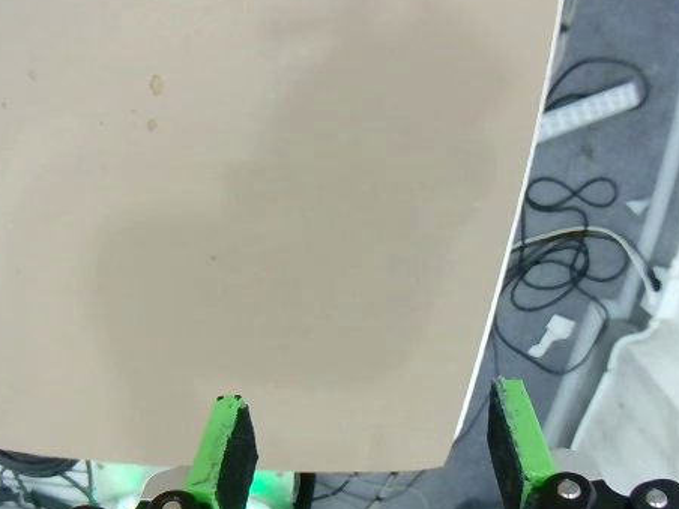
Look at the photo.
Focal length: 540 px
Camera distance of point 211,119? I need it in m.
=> 0.293 m, roughly.
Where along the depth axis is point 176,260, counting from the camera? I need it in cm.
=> Around 32.4 cm.
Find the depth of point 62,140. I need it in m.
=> Depth: 0.286 m.
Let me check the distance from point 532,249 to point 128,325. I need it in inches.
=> That's roughly 50.5 in.
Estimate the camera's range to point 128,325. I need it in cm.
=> That's 33.8 cm.
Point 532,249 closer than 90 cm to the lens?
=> Nope
